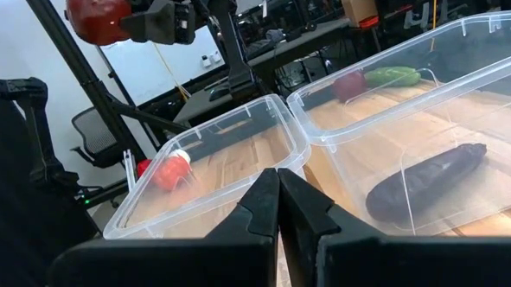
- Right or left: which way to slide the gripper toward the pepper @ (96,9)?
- left
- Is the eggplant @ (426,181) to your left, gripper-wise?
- no
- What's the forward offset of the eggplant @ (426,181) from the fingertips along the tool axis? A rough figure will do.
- about 0.11 metres
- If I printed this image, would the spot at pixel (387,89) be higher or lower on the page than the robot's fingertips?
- higher
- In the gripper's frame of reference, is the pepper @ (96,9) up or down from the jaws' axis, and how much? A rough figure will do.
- up 0.08 metres
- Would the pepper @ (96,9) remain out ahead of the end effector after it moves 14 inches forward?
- no
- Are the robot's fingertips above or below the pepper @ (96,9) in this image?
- below
